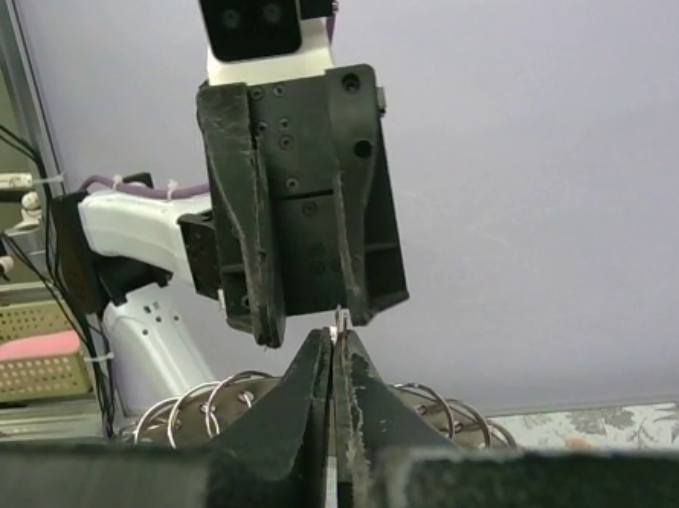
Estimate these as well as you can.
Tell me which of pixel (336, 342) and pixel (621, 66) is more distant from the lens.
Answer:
Pixel (621, 66)
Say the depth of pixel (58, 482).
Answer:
Approximately 3.3 centimeters
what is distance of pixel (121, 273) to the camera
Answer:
Approximately 56.4 centimeters
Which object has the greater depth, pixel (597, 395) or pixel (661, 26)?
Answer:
Pixel (597, 395)
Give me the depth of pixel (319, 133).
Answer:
Approximately 25.4 centimeters
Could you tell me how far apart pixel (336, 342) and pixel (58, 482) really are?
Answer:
Approximately 10.4 centimeters
